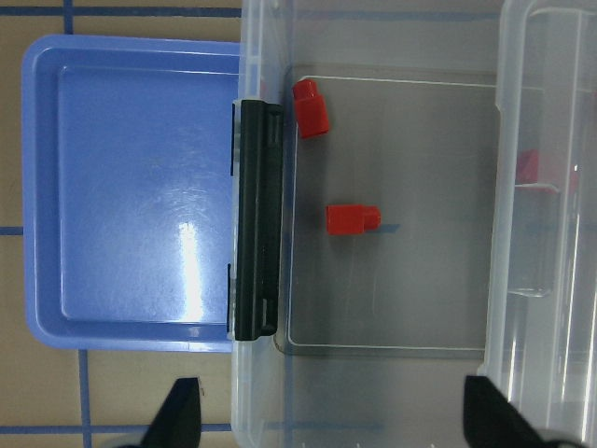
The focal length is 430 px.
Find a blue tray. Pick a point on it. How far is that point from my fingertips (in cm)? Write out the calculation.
Where the fingertips would meet: pixel (334, 381), depth ≈ 16.0 cm
Blue tray: pixel (127, 117), depth ≈ 47.9 cm
Forward = object depth − fingertip depth = 47.9 − 16.0 = 31.9 cm
Right of the fingertips ≈ -20.6 cm
Down from the fingertips ≈ -17.7 cm
Straight-line distance = √(forward² + right² + down²) = √(31.9² + (-20.6)² + (-17.7)²) = 41.9 cm
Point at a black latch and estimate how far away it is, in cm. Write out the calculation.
Location: (259, 158)
Edges: (253, 339), (264, 103)
Size in pixels = √((264 − 253)² + (339 − 103)²) = 236 px
True size ≈ 17.5 cm
Depth = focal length × true size / size in pixels = 430 × 17.5 / 236 = 31.9 cm
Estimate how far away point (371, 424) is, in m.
0.517
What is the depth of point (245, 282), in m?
0.322
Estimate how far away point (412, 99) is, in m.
0.486
